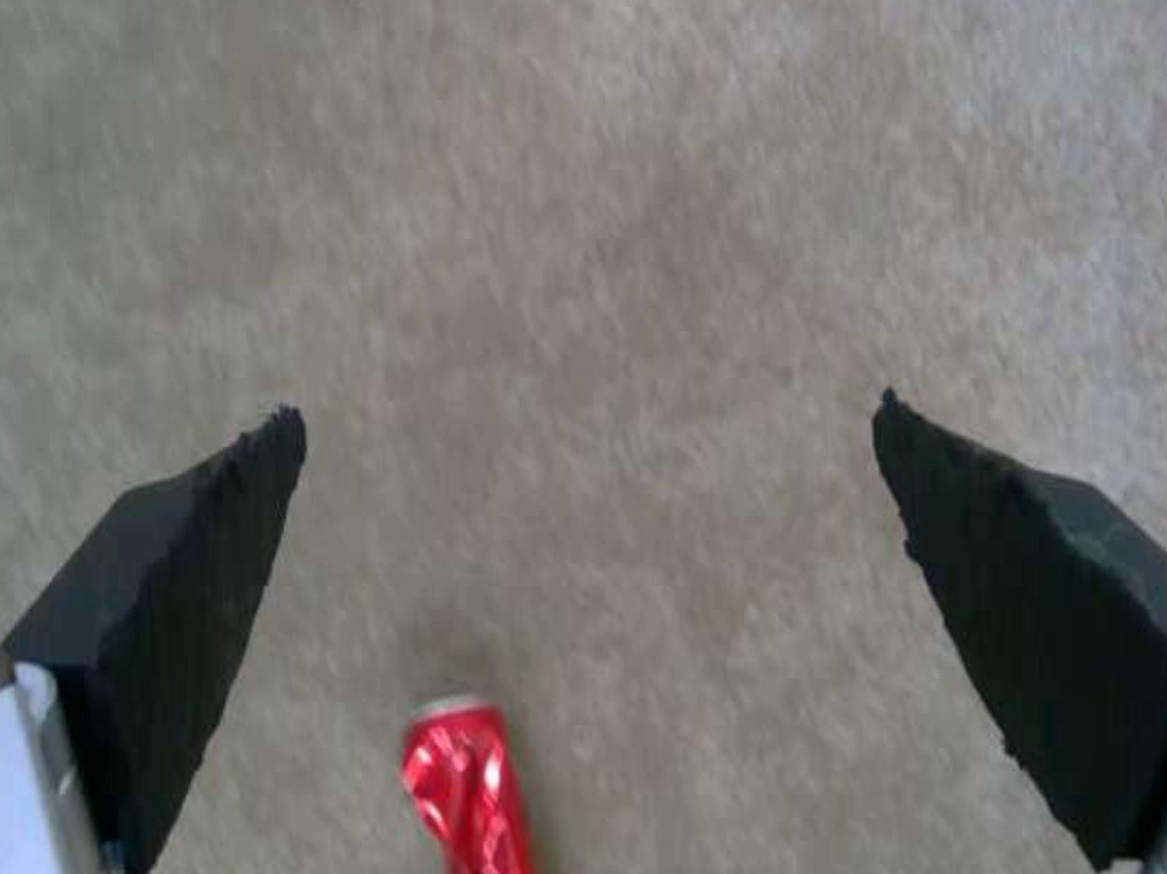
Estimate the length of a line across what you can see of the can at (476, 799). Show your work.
Actual size ≈ 5.0 cm
Edges: (415, 813), (519, 790)
Size in pixels = √((519 - 415)² + (813 - 790)²) = 107 px
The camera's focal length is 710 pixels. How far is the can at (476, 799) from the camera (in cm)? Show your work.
Distance from the camera = focal length · actual size / size in pixels = 710 · 5.0 / 107 = 33.2 cm
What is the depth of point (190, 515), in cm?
8.9
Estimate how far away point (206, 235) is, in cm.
43.2
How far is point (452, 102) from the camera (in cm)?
44.6
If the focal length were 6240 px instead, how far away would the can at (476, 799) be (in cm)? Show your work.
Distance from the camera = focal length · actual size / size in pixels = 6240 · 5.0 / 107 = 291.6 cm
